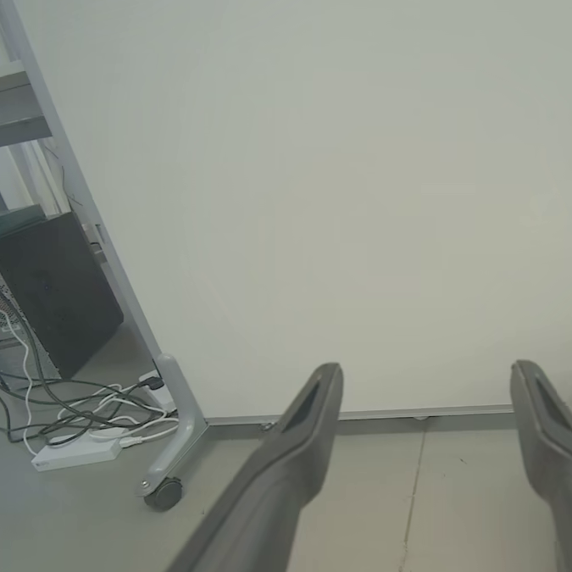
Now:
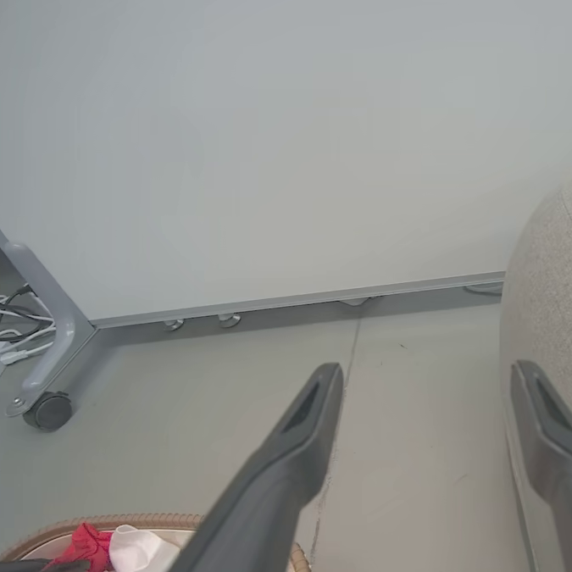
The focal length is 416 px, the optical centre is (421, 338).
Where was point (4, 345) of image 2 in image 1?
[124, 430]
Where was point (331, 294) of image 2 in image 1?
[405, 411]
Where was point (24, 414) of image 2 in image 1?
[147, 496]
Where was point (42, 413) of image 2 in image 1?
[161, 495]
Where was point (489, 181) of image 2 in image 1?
[541, 333]
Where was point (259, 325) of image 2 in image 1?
[338, 431]
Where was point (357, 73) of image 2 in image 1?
[447, 258]
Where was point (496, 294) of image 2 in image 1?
hidden
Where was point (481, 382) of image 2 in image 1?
[533, 500]
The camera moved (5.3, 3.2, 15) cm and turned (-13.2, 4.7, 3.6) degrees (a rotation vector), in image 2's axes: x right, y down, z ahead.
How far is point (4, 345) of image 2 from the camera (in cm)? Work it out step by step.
Match in image 1: (124, 430)
Lens distortion: too large to triangulate
Estimated depth: about 82.4 cm
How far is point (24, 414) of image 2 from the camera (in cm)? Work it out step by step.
Match in image 1: (147, 496)
Lens distortion: too large to triangulate
Estimated depth: about 61.8 cm
